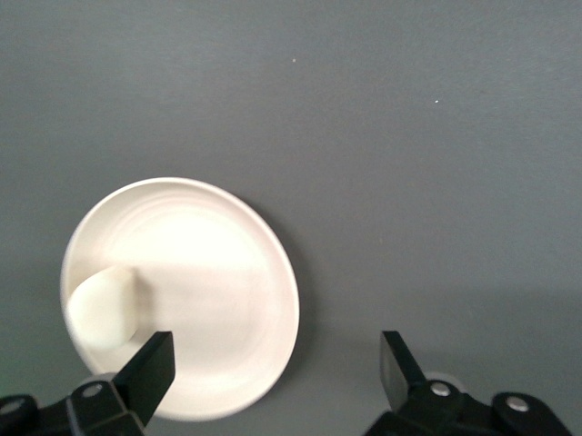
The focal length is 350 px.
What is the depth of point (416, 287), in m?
0.272
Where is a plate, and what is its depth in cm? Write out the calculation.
Pixel: (216, 285)
Opposite edges: (77, 227), (285, 364)
Apparent size = √((285 - 77)² + (364 - 227)²) = 249 px
Physical size ≈ 19.2 cm
Distance from the camera = focal length · physical size / apparent size = 350 · 19.2 / 249 = 27.0 cm
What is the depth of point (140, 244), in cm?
28.7
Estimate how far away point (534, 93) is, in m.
0.242
